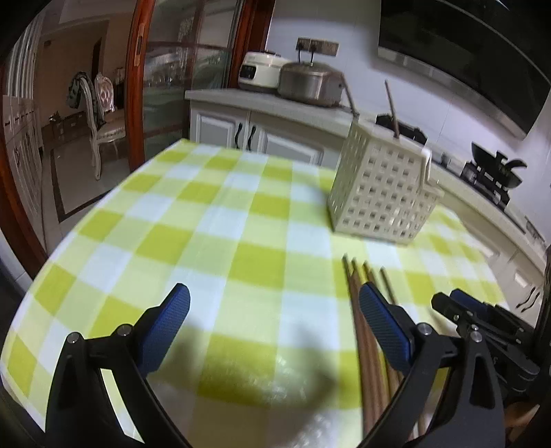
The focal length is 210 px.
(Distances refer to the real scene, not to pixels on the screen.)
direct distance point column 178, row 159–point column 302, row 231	30.0 cm
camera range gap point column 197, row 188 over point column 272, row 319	14.1 cm
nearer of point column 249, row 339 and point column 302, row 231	point column 249, row 339
